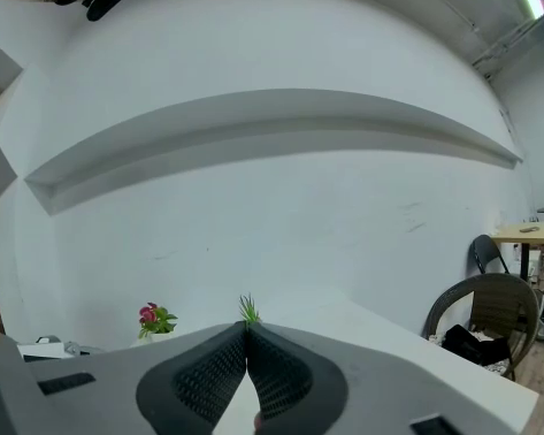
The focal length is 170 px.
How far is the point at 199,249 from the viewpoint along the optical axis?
1.739 feet

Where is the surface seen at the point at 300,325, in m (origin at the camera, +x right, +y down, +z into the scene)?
(0.096, 0.324, 0.474)

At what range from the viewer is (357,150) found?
2.264 feet

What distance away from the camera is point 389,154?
28.51 inches

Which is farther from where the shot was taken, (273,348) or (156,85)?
(156,85)

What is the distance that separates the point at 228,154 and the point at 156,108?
27.7 cm

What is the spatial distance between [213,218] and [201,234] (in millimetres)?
66

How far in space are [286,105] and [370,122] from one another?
1.445 feet

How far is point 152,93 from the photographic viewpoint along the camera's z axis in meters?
0.420

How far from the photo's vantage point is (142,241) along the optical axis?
49.5cm

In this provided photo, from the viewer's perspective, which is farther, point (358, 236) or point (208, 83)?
point (358, 236)

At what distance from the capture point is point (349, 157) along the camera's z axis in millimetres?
677

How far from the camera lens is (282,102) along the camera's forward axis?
555mm

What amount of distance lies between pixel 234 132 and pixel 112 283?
2.391ft

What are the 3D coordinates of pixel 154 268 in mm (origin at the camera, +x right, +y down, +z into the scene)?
(-396, 170, 492)

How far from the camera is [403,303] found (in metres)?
0.649

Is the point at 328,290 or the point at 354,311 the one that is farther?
the point at 328,290

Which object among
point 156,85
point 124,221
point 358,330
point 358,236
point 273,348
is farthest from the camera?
point 358,236

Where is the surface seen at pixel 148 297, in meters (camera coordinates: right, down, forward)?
(-0.424, 0.275, 0.473)

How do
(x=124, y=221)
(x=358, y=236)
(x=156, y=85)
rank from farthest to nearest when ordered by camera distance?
(x=358, y=236) > (x=124, y=221) > (x=156, y=85)

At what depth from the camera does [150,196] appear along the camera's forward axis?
1.710ft

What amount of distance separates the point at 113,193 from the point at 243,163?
507 millimetres

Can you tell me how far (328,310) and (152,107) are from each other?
0.868m
